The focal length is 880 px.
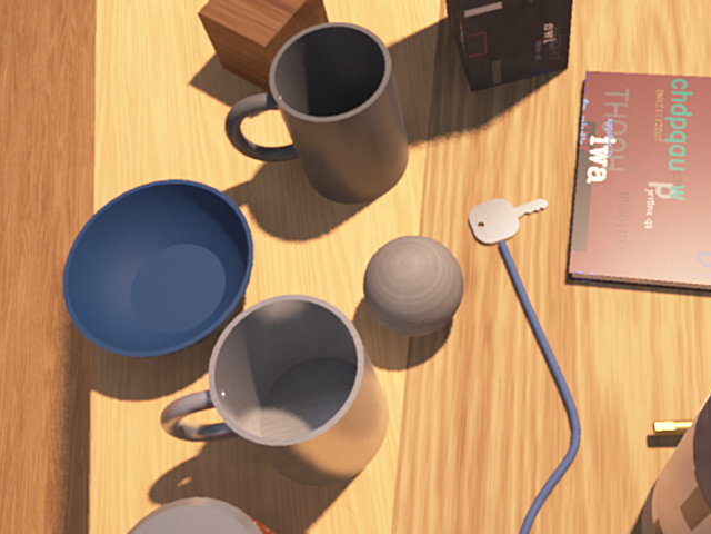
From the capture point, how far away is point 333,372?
503 mm

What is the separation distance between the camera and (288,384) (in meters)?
0.50

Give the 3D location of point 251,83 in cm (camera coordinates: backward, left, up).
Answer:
(-61.1, 7.2, 12.6)

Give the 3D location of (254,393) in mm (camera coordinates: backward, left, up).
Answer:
(-487, 55, -69)

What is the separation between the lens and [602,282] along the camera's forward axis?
0.50 metres

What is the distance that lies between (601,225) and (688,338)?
0.08 metres

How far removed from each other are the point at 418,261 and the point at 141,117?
25.4 centimetres

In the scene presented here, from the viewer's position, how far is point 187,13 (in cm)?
64.9

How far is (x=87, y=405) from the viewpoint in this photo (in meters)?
1.26

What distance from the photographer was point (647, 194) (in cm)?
51.2

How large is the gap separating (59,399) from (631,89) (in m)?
0.98

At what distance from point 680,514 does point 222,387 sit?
0.22 m

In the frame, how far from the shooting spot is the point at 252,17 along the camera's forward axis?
560 millimetres

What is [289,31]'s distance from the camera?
0.56m

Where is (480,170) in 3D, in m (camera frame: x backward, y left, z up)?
(-0.549, -0.079, 0.060)

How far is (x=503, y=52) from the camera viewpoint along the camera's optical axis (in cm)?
54.6
